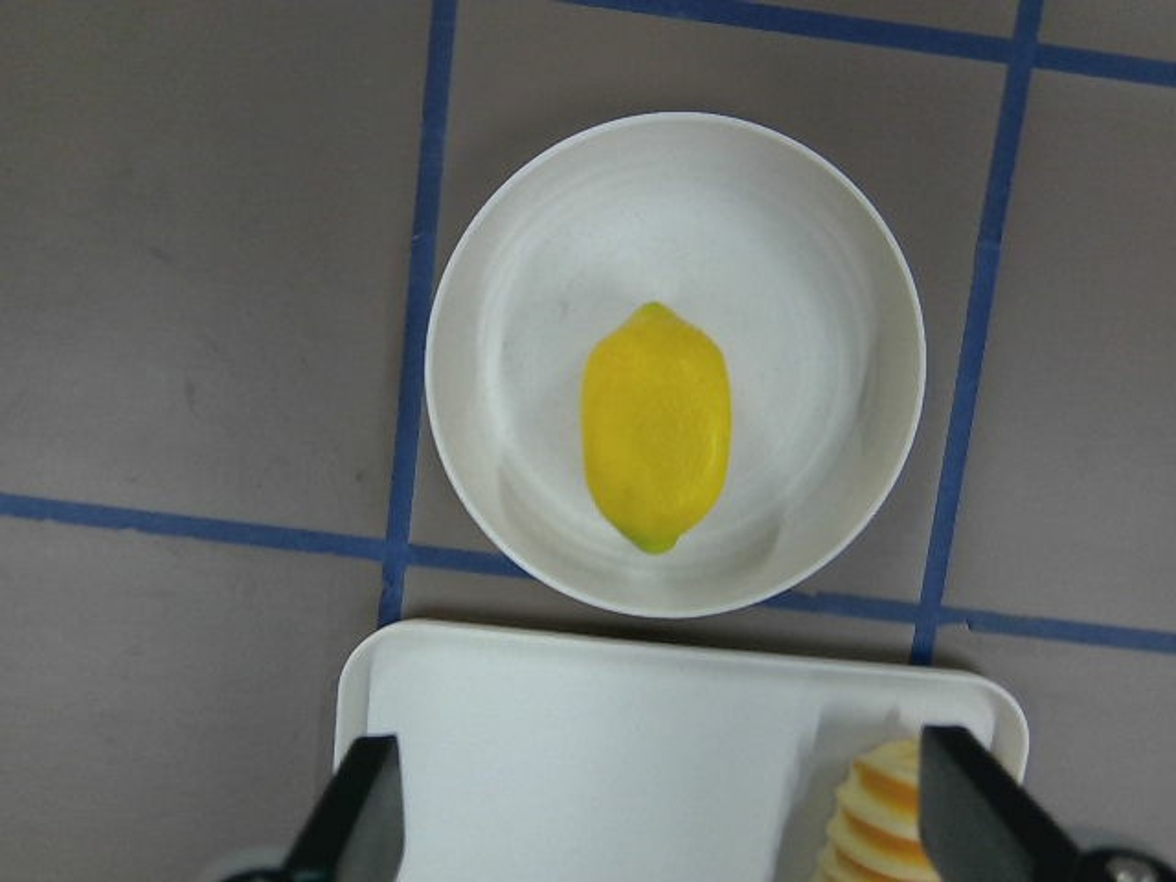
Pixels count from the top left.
Query: For my lab report, what is the width of the lemon at 655,395? Use a full sentence.
Result: To fit around the lemon at 655,395, the fingers should spread 2.1 in.
Query: I'd like the real length of the lemon at 655,395, please. Use a full sentence.
Result: Judging from the image, the lemon at 655,395 is about 3.9 in long.
Query: Say the depth of the lemon at 655,395. Tell me briefly.
Result: The scene depth at the lemon at 655,395 is 12.2 in.
